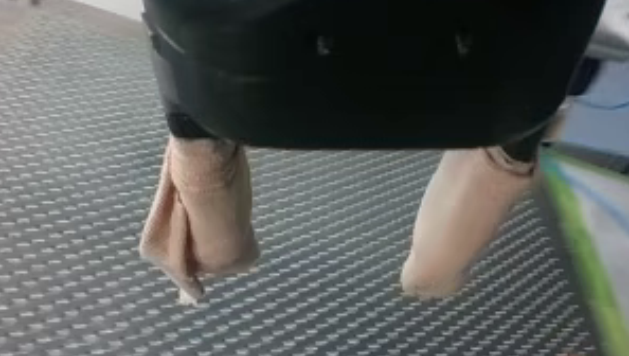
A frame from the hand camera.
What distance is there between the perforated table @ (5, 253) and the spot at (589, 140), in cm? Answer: About 89.5 cm
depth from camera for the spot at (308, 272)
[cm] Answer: About 63.3 cm
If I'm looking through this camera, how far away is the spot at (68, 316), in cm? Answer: About 50.2 cm
